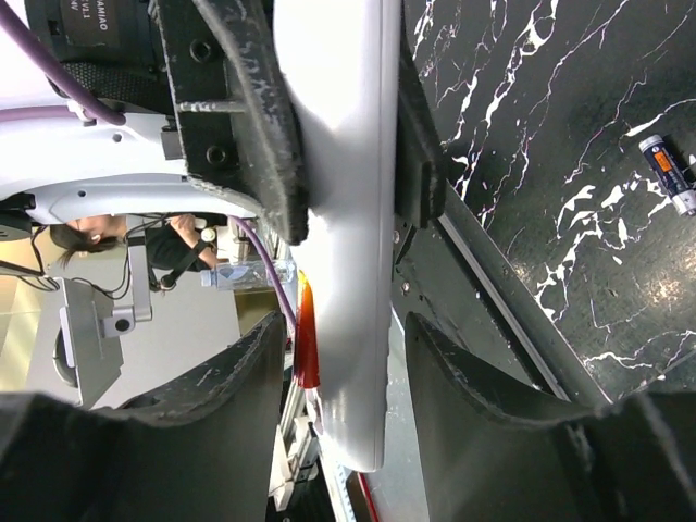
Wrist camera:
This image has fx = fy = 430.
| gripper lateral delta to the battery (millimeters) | right: 151 |
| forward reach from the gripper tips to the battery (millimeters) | 95 |
